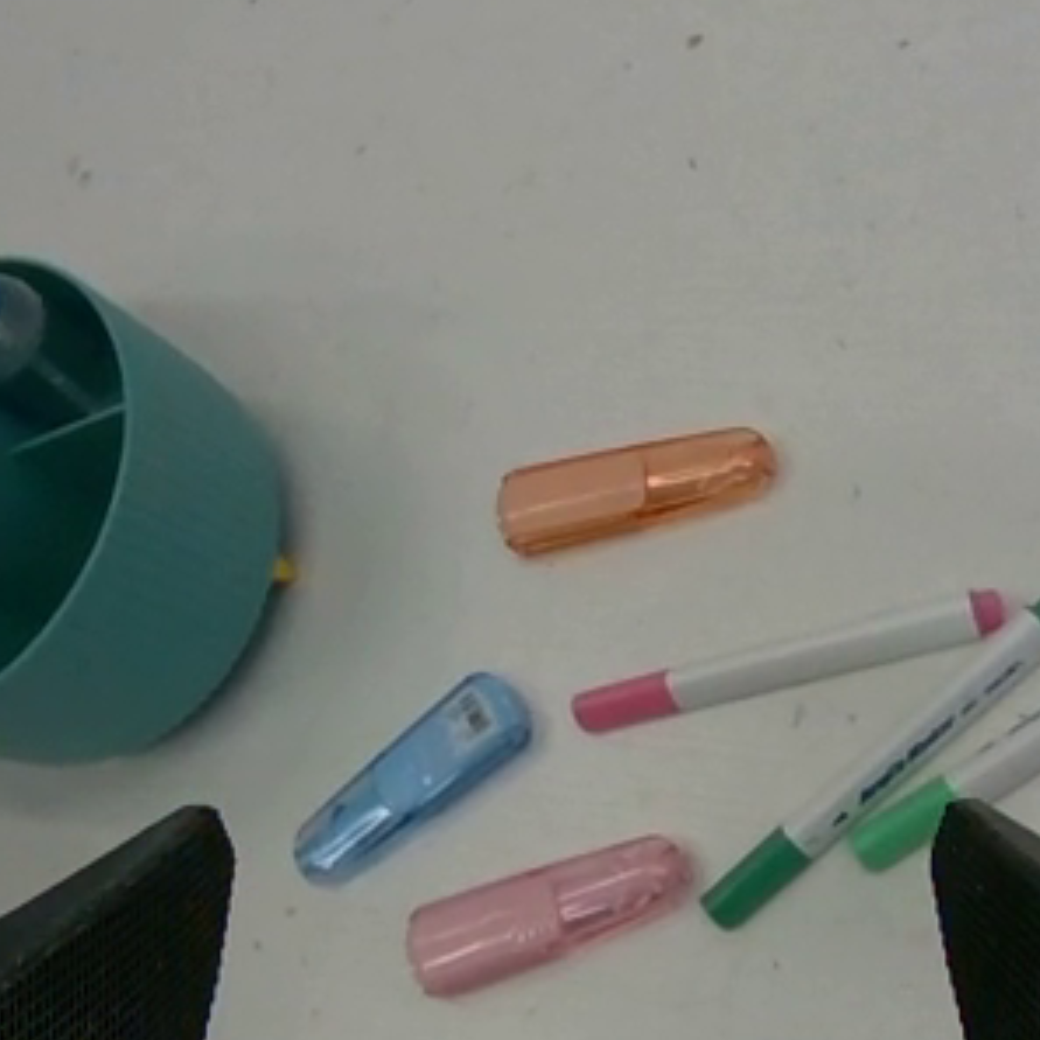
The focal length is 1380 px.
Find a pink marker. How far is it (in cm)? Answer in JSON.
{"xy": [891, 635], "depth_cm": 37.3}
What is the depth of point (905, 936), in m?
0.355
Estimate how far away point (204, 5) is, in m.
0.557
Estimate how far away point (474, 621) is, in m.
0.430
